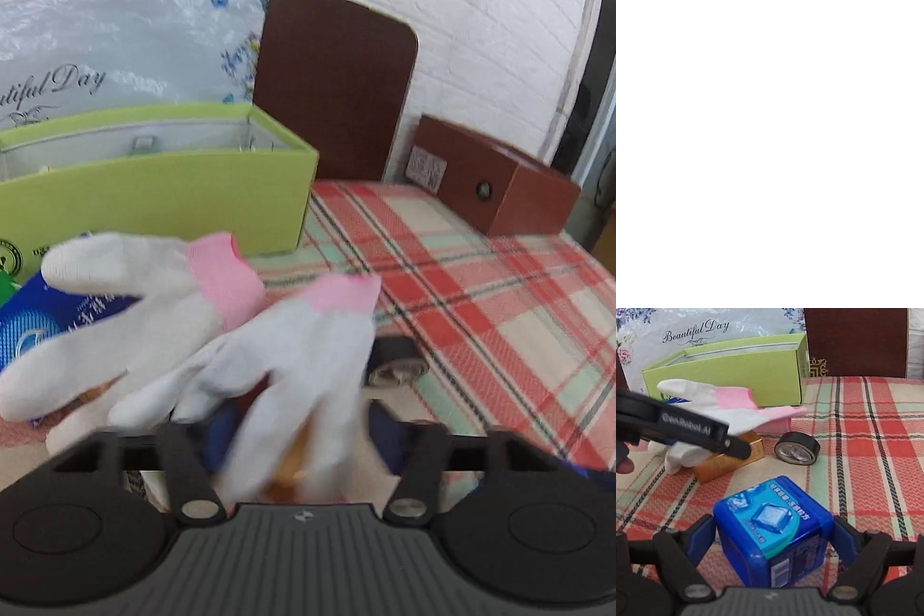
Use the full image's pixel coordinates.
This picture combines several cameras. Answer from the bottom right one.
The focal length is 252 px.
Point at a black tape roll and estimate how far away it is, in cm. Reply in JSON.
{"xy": [797, 448], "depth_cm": 25.9}
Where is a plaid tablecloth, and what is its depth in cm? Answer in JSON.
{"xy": [922, 476], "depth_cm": 22.4}
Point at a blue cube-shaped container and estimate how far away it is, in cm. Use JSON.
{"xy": [774, 537], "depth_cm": 10.7}
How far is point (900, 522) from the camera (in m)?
0.184
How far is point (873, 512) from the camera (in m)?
0.197
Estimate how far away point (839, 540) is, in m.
0.110
